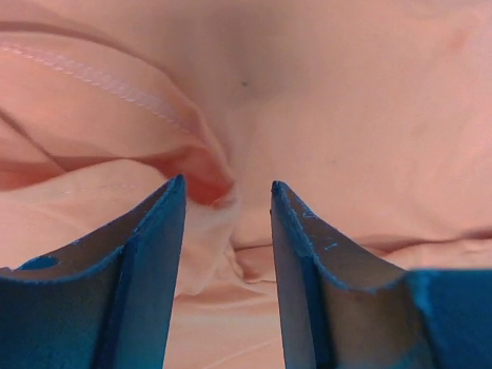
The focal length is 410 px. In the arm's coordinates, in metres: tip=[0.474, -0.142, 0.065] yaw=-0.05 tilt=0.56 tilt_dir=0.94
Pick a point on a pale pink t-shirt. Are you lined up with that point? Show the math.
Pale pink t-shirt: pixel (115, 39)
Where the gripper would land: (199, 138)
Error right in the picture ≈ -0.032 m
Error up in the picture ≈ 0.046 m
Picture right, in the arm's axes = (cos(yaw), sin(yaw)) = (cos(-0.05), sin(-0.05)) = (0.999, -0.050)
Picture up, in the arm's axes = (-sin(yaw), cos(yaw)) = (0.050, 0.999)
Move = error right · picture right + error up · picture up = -0.032 · (0.999, -0.050) + 0.046 · (0.050, 0.999) = (-0.030, 0.048) m
Target = tip + move = (0.474, -0.142) + (-0.030, 0.048) = (0.444, -0.094) m
Distance to move = √((-0.030)² + 0.048²) = 0.057 m
Lined up (within 0.02 m)? 0.057 ≥ 0.02, so no
